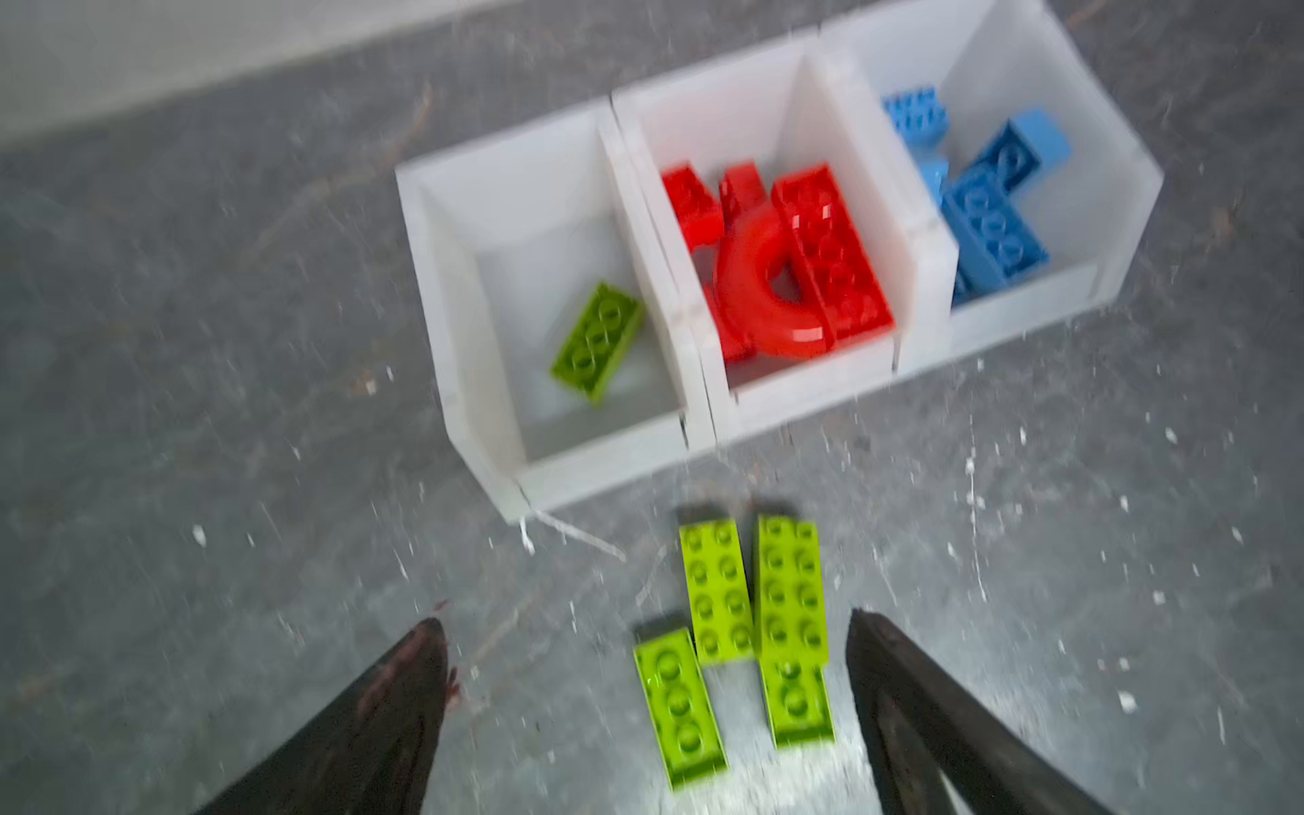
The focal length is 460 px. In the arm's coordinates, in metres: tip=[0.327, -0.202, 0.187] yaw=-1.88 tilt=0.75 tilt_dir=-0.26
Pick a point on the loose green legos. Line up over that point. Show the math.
Loose green legos: at (716, 601)
Spot straight below the gripper: (662, 573)
Gap right in the image ≈ 0.029 m
Gap up in the image ≈ -0.013 m
Image right, in the arm's axes = (cos(yaw), sin(yaw)) = (cos(-1.88), sin(-1.88)) = (-0.304, -0.953)
Image up, in the arm's axes = (-sin(yaw), cos(yaw)) = (0.953, -0.304)
Move = gap right * image right + gap up * image up = 0.029 * (-0.304, -0.953) + (-0.013) * (0.953, -0.304) = (-0.021, -0.024) m
Goal = tip + move = (0.327, -0.202) + (-0.021, -0.024) = (0.306, -0.226) m
Length of the move = sqrt((-0.021)^2 + (-0.024)^2) = 0.032 m
Lined up before moving (within 0.02 m)? 0.032 >= 0.02, so no
